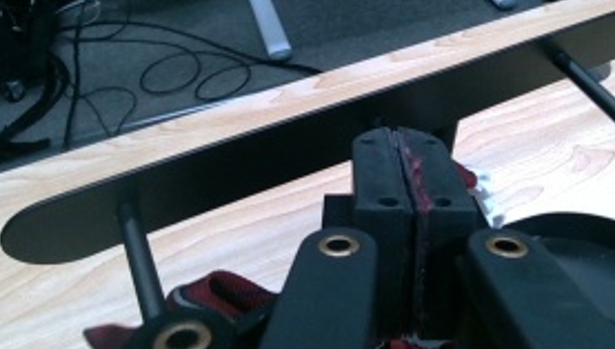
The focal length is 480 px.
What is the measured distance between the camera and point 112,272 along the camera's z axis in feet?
1.077

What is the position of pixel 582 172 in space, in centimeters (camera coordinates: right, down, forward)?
(19.7, -0.1, 33.0)

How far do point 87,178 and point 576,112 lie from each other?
38.3 centimetres

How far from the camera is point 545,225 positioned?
28.6 centimetres

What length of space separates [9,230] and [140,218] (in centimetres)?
2.7

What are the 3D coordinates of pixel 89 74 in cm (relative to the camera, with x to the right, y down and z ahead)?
(-65.7, -30.5, 149.9)

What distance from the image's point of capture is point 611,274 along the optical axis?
0.926 feet

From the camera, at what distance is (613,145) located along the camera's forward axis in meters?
0.341

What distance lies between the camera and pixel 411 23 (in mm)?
1494

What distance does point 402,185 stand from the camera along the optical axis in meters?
0.088

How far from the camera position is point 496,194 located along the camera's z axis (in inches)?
12.93

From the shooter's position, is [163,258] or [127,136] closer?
[163,258]

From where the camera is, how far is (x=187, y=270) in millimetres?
322

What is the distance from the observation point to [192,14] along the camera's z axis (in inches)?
64.68

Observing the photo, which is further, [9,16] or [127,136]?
[9,16]

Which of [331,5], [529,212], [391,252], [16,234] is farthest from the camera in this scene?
[331,5]

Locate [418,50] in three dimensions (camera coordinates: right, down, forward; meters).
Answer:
(0.102, -0.114, 0.428)

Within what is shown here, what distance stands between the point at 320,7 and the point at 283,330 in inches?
64.50

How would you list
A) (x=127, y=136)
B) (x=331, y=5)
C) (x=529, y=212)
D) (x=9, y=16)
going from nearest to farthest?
(x=529, y=212) < (x=127, y=136) < (x=9, y=16) < (x=331, y=5)

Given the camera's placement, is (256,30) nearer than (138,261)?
No

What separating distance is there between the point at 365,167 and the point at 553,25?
42.7 centimetres

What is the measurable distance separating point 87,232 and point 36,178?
0.311 meters

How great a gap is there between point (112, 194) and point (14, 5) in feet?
5.425
